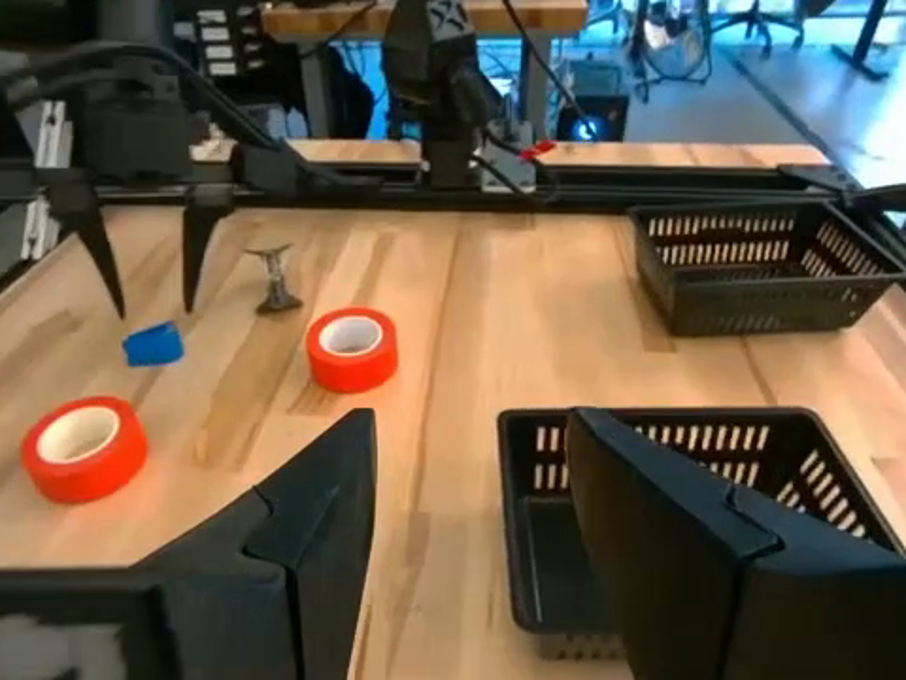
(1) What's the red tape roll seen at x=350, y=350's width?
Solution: roughly 58 millimetres
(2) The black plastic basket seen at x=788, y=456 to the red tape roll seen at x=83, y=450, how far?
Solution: Estimated: 388 millimetres.
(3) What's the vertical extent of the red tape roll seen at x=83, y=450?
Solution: I'd say 25 millimetres.
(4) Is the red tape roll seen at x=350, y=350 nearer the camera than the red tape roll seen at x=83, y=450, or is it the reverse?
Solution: The closer one is the red tape roll seen at x=83, y=450.
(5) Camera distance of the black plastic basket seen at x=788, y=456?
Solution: Close to 302 millimetres.
